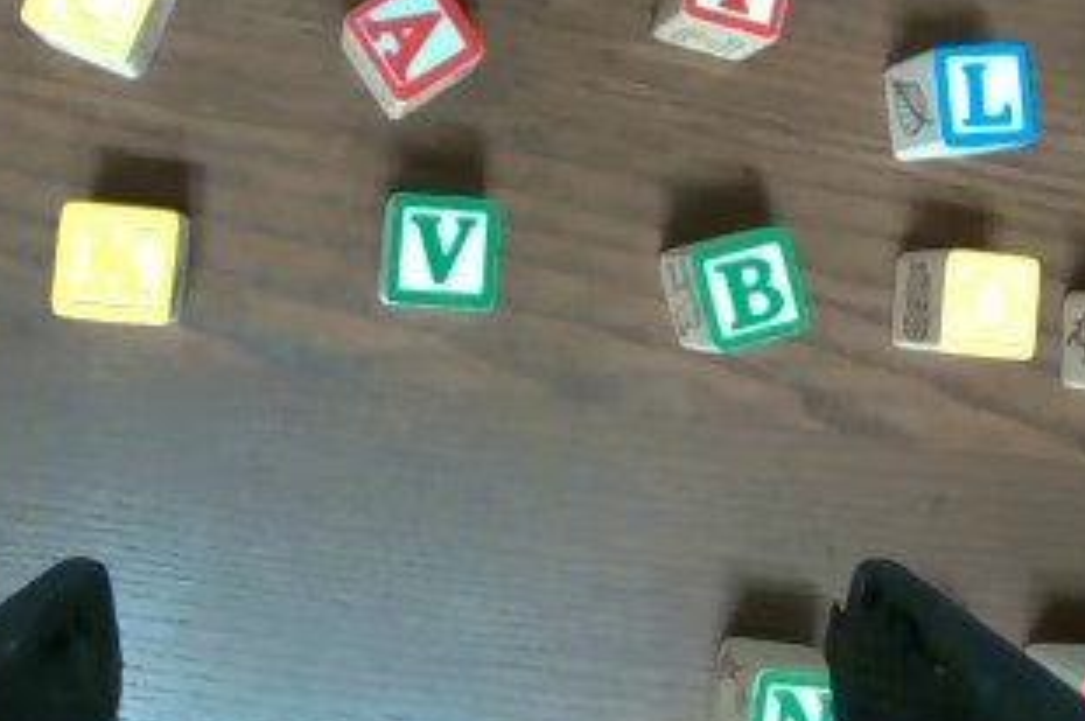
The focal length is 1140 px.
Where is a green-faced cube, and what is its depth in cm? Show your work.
Location: (439, 236)
Edge pixels: (383, 252), (498, 252)
Size in pixels = 498 − 383 = 115 px
True size ≈ 3.1 cm
Depth = focal length × true size / size in pixels = 1140 × 3.1 / 115 = 30.7 cm
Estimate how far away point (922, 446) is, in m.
0.357
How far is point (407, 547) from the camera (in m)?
0.334
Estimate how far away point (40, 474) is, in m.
0.321
